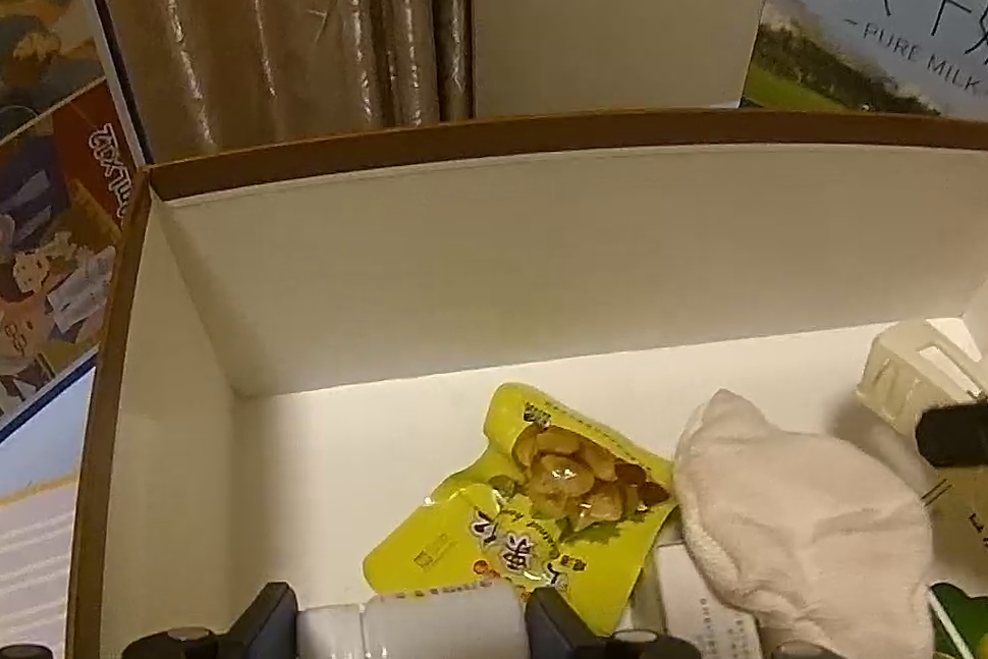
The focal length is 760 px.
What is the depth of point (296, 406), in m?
0.290
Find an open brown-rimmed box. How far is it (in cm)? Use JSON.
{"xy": [597, 124], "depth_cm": 20.1}
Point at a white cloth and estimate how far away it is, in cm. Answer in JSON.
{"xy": [801, 527], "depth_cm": 19.6}
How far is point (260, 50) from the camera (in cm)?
119.7
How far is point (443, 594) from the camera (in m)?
0.149
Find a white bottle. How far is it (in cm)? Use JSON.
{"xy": [414, 654], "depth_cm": 13.9}
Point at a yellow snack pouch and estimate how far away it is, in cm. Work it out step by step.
Pixel: (536, 516)
Endpoints: (440, 483), (637, 582)
Size in pixels = sqrt((637 - 440)**2 + (582 - 483)**2) = 220 px
Real size ~ 7.3 cm
Distance from the camera = focal length * real size / size in pixels = 760 * 7.3 / 220 = 25.2 cm
